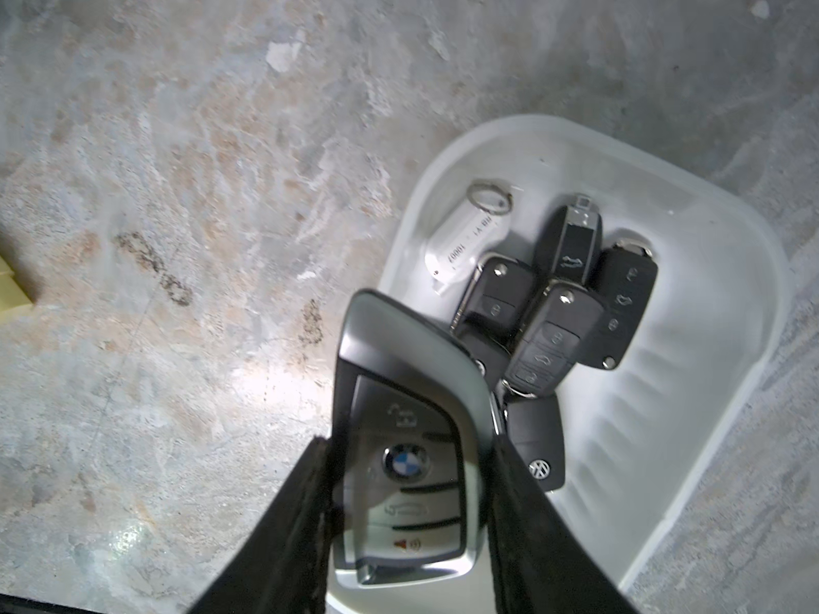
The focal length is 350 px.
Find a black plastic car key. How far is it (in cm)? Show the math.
Location: (566, 249)
Edge pixels: (540, 233), (600, 242)
Size in the image = √((600 − 540)² + (242 − 233)²) = 61 px
True size ≈ 3.3 cm
Distance from the camera = focal length × true size ÷ size in the image = 350 × 3.3 ÷ 61 = 18.9 cm
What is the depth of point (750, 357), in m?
0.156
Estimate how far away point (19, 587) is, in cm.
24.5
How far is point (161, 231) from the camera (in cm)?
21.6
